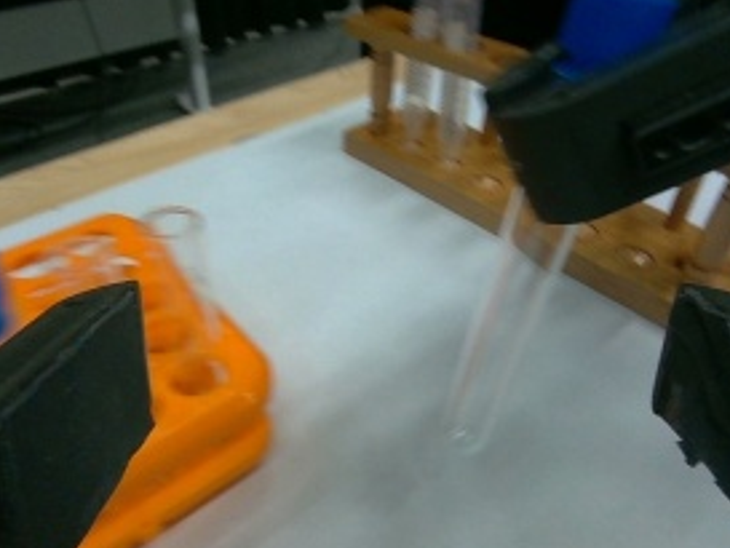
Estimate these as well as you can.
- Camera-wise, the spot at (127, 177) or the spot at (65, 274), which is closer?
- The spot at (127, 177) and the spot at (65, 274) differ in depth, and the closer of them is the spot at (65, 274).
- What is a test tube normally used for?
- Holding small amounts of liquid or samples.
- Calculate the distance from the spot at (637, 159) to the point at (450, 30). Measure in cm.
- The spot at (637, 159) and the point at (450, 30) are 22.5 centimeters apart.
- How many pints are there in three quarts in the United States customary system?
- There are six pints in three quarts.
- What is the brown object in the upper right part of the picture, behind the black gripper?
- It is a wooden test tube rack.
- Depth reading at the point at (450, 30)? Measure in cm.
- The point at (450, 30) lies at roughly 29.4 centimeters from the camera.
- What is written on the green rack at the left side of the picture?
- The rack at the left is orange, not green.
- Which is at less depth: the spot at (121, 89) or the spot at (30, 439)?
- Out of the spot at (121, 89) and the spot at (30, 439), closest to the camera is the spot at (30, 439).
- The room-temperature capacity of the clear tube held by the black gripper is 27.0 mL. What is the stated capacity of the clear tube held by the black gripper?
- The stated capacity of the tube is 27.0 mL.
